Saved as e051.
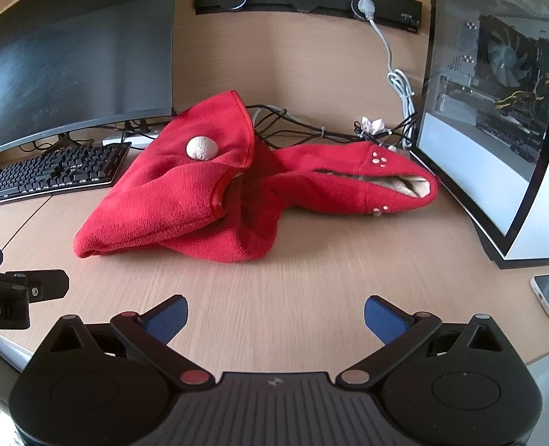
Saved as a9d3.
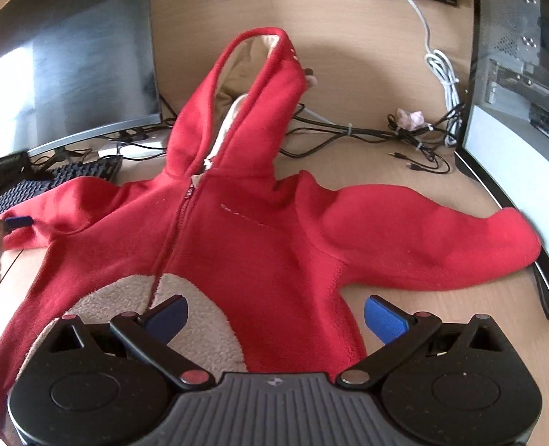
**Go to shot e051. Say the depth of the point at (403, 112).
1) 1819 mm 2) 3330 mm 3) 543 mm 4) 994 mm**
3) 543 mm

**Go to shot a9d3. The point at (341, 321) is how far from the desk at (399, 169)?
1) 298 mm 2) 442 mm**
1) 298 mm

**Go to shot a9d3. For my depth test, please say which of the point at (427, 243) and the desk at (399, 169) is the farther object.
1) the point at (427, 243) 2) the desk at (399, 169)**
2) the desk at (399, 169)

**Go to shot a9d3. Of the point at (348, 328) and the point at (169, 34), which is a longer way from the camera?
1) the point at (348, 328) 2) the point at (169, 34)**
2) the point at (169, 34)

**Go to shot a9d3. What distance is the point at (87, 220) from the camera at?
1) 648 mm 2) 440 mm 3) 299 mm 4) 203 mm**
3) 299 mm

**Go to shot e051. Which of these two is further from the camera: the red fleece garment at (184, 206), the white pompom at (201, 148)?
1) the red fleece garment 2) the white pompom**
2) the white pompom

